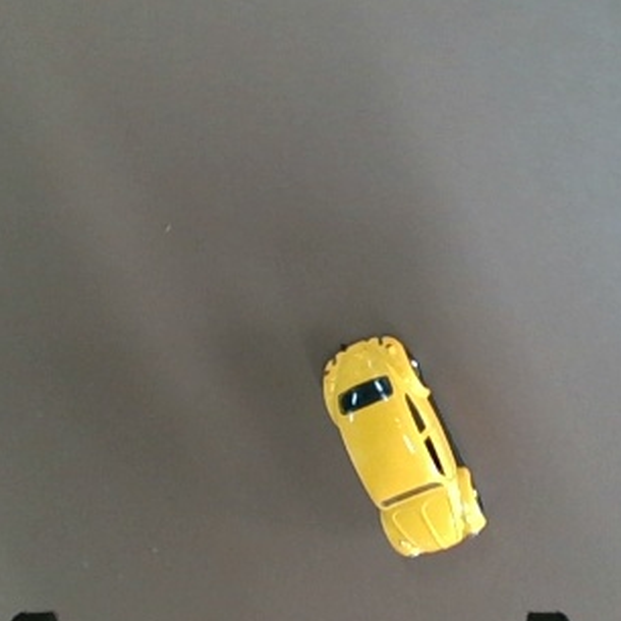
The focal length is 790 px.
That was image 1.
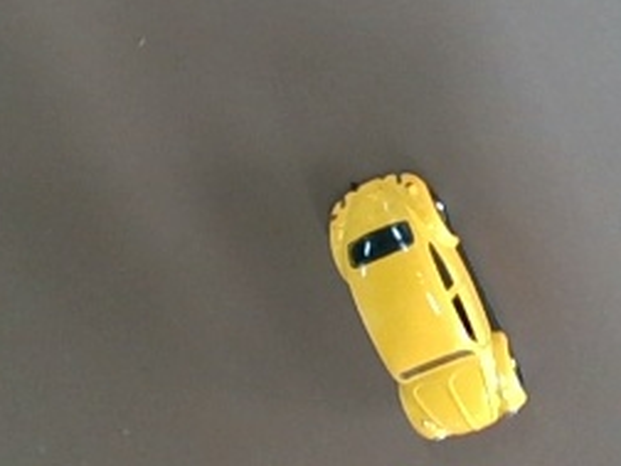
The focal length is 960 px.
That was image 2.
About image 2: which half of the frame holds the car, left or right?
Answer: right
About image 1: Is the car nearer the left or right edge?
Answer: right
